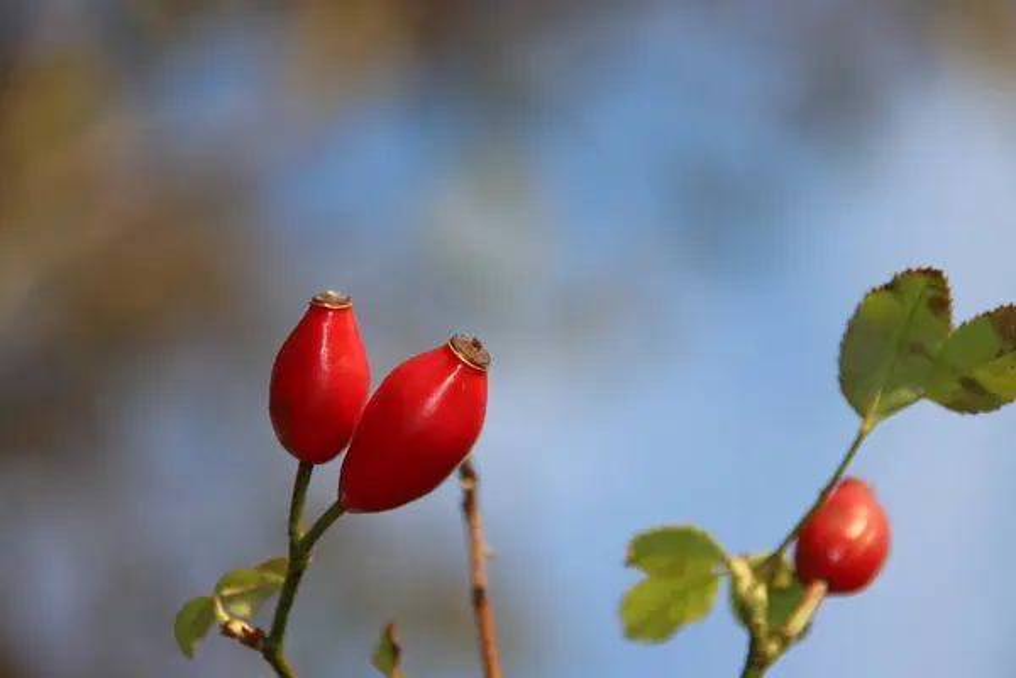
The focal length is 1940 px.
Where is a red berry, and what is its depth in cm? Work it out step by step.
Location: (417, 427)
Endpoints: (351, 512), (480, 343)
Span in the image = sqrt((480 - 351)**2 + (512 - 343)**2) = 213 px
Physical span ~ 2.4 cm
Depth = focal length * physical span / span in the image = 1940 * 2.4 / 213 = 21.9 cm
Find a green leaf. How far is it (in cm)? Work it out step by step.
Location: (894, 343)
Endpoints: (861, 416), (932, 268)
Span in the image = sqrt((932 - 861)**2 + (416 - 268)**2) = 164 px
Physical span ~ 1.7 cm
Depth = focal length * physical span / span in the image = 1940 * 1.7 / 164 = 20.1 cm
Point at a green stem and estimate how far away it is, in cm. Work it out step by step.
Location: (822, 497)
Endpoints: (767, 577), (872, 422)
Span in the image = sqrt((872 - 767)**2 + (577 - 422)**2) = 187 px
Physical span ~ 1.9 cm
Depth = focal length * physical span / span in the image = 1940 * 1.9 / 187 = 19.7 cm
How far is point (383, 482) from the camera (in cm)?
21.5
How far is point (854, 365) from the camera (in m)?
0.200
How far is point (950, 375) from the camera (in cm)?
19.4
